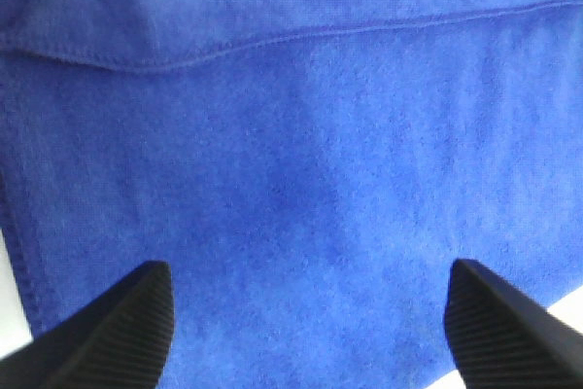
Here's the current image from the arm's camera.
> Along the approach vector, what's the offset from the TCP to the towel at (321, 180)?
0.078 m
